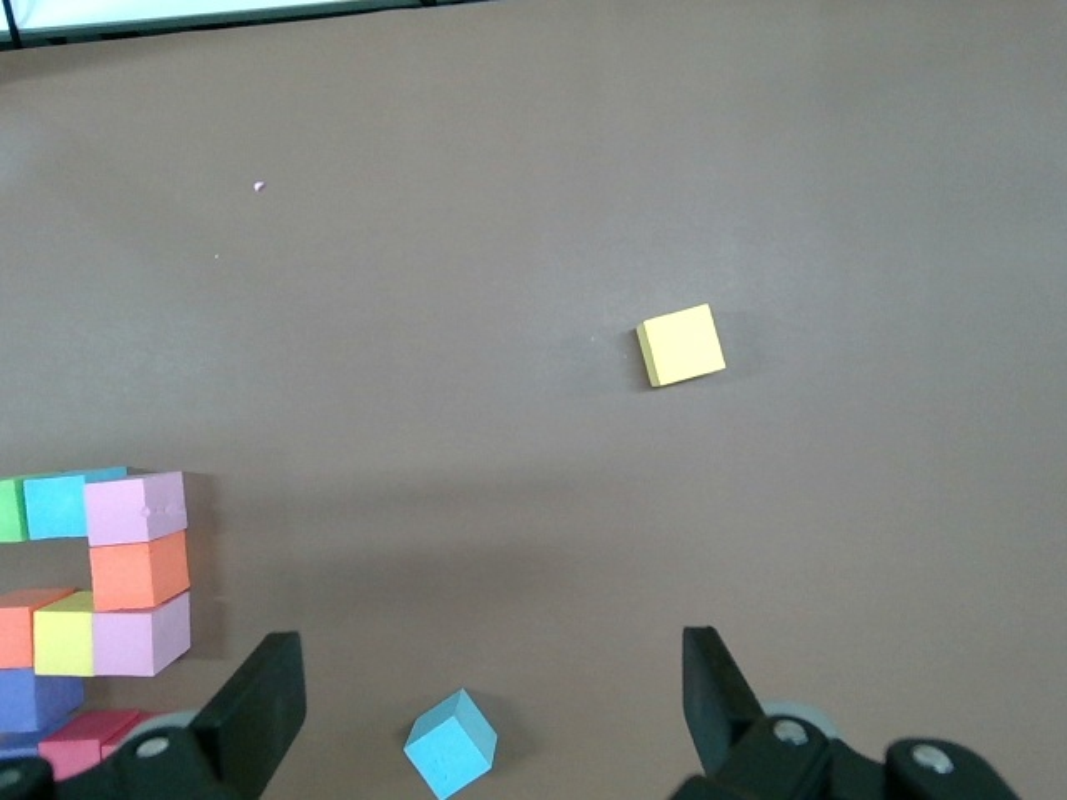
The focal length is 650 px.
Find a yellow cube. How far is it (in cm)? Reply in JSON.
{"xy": [679, 342], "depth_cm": 55.8}
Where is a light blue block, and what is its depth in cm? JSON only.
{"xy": [57, 495], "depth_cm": 60.6}
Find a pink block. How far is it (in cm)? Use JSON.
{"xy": [130, 509], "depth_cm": 59.6}
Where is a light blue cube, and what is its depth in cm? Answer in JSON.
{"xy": [450, 749], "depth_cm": 59.2}
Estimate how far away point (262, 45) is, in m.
0.637
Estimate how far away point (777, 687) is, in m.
0.629
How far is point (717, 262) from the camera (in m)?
0.618
